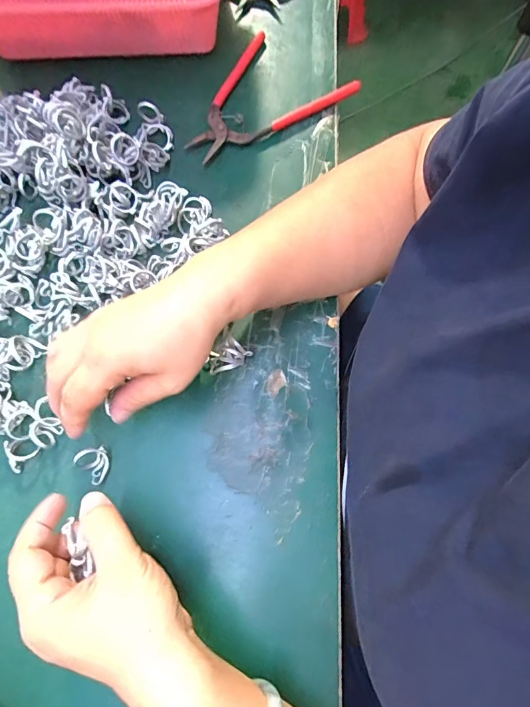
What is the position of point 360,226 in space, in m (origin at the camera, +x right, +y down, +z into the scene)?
(0.065, -0.086, 0.283)

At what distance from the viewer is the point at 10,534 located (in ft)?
0.935

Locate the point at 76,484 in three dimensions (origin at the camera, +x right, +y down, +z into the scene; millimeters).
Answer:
(-139, 98, 294)

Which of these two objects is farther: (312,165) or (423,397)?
(312,165)

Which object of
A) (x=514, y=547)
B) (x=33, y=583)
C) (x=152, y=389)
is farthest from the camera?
(x=152, y=389)

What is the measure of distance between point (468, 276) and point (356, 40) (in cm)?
142.5

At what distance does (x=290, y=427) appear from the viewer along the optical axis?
0.304 meters

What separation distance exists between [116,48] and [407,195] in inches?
12.42

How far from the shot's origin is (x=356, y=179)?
29.0cm

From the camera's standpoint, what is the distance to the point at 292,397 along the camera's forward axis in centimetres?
31.1

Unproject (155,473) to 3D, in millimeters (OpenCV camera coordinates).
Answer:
(-81, 90, 295)

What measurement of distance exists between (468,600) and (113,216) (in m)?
0.348

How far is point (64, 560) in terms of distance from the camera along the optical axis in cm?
23.8

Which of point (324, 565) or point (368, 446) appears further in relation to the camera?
point (324, 565)

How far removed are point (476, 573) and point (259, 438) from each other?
17.6cm

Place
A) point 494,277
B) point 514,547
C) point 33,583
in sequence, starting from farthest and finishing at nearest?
point 33,583
point 494,277
point 514,547

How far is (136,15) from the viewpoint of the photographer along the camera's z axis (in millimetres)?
355

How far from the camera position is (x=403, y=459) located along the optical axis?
0.196m

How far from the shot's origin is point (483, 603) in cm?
14.3

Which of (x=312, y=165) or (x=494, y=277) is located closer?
(x=494, y=277)

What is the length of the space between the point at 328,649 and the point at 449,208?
279 millimetres

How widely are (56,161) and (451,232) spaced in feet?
0.992

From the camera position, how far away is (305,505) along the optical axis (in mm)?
286
